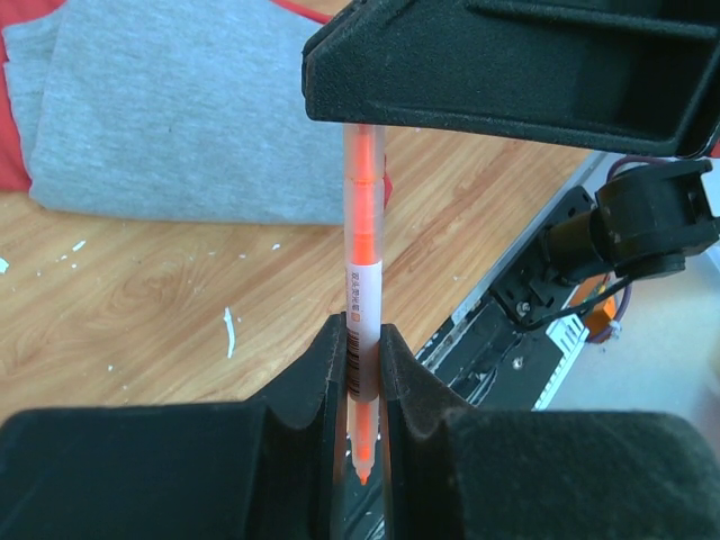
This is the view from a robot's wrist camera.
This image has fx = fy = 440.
Query: what is distance of the spot at [469, 181] to the camera
Result: 43.4 centimeters.
Query: Find the distance between the orange pen at pixel [363, 241] and the camera.
Result: 10.7 centimeters.
Query: Which lies at a shorter distance from the camera: the spot at [626, 456] or the cloth at pixel [203, 124]?
Result: The spot at [626, 456].
Query: I want to know how far the spot at [230, 372] is from the camera.
Result: 29.3 centimeters.
Query: How far away does the spot at [54, 98] sit from the point where this was shot?
Result: 24.9 centimeters.
Query: Would the spot at [608, 255] be more than 50 centimeters from the camera in this shot? True or false?
Result: False.
Query: Could you work out the distance between the cloth at pixel [203, 124] and the orange pen at pixel [363, 241]?
Result: 22.8 centimeters.
Query: How far is the spot at [575, 515] from me, looking through this camera?
Result: 2.9 centimeters.
